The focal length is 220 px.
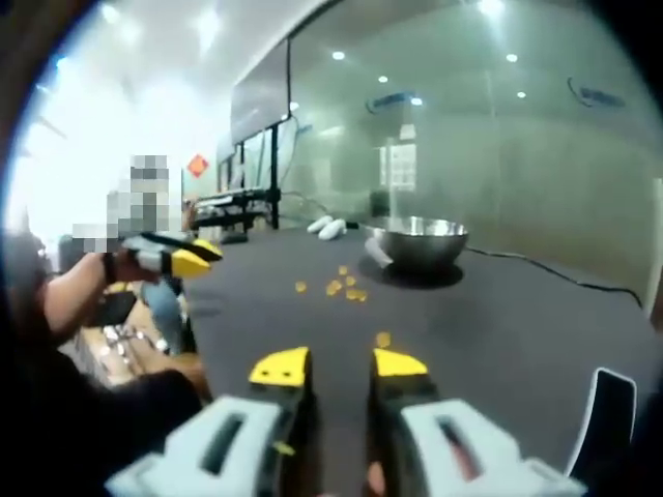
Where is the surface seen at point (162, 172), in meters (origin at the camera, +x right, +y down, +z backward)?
(-2.929, -1.279, -2.483)

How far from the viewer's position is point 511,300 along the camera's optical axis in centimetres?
25.4

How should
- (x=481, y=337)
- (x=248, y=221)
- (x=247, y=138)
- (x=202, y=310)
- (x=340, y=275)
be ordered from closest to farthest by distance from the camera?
(x=481, y=337)
(x=202, y=310)
(x=340, y=275)
(x=247, y=138)
(x=248, y=221)

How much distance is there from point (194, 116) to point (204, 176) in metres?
1.113

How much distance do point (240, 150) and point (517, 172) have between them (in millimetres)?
1522

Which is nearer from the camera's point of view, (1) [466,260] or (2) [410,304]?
(2) [410,304]

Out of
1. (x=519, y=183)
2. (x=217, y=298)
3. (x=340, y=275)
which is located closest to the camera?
(x=217, y=298)

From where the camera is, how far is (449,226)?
39.4 centimetres

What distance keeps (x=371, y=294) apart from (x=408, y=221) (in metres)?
0.212

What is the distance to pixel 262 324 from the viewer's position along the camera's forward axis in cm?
23.3

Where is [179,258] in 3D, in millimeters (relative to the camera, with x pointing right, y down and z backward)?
(-188, 9, -203)

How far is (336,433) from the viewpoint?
0.352 feet

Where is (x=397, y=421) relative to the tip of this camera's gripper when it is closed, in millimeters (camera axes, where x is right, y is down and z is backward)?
(6, -1, 76)

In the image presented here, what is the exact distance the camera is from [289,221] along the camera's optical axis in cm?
140.8

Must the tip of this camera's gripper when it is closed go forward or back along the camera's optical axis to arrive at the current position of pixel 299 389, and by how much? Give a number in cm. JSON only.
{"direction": "back", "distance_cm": 6.3}

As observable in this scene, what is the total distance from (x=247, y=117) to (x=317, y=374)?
1.080 metres

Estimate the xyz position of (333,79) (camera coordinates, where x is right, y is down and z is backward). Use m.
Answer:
(-0.042, -0.871, -0.854)

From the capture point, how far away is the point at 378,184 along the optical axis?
84.4 centimetres

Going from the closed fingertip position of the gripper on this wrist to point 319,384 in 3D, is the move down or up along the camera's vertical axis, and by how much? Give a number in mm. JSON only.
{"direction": "down", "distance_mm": 54}

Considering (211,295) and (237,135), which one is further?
(237,135)

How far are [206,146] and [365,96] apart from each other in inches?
131.36

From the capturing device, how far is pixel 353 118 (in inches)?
33.02

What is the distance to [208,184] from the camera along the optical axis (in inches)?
121.78

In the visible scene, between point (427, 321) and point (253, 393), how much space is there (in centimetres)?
22.3

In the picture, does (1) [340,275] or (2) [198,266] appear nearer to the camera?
(2) [198,266]

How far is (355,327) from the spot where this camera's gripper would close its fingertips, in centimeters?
10.9

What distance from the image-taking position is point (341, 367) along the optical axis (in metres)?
0.174
